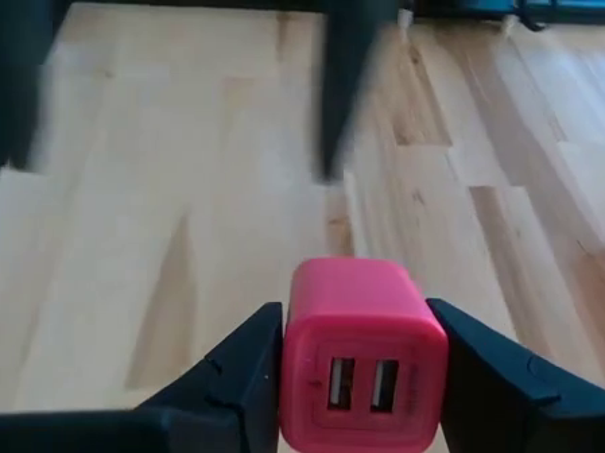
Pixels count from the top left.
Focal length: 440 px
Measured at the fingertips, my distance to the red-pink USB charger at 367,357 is 3 cm.
